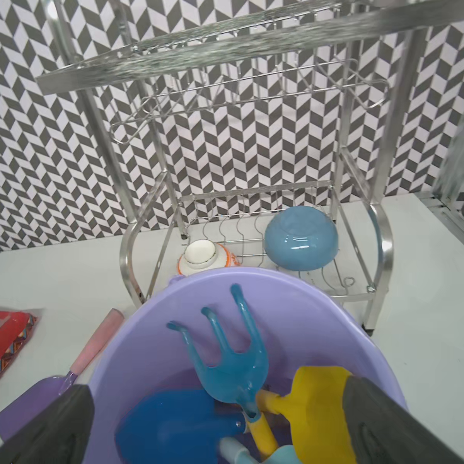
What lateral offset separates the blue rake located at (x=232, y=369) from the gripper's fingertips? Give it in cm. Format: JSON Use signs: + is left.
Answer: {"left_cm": -3}
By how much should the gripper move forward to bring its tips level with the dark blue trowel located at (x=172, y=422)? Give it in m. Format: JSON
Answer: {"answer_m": 0.08}
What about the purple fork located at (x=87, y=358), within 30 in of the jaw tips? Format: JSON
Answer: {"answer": true}
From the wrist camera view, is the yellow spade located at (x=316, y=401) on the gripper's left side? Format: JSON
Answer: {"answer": false}
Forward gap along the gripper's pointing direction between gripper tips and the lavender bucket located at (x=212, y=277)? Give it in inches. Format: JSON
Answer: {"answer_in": 5}
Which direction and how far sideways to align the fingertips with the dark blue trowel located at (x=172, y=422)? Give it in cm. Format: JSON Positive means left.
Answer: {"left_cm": 3}
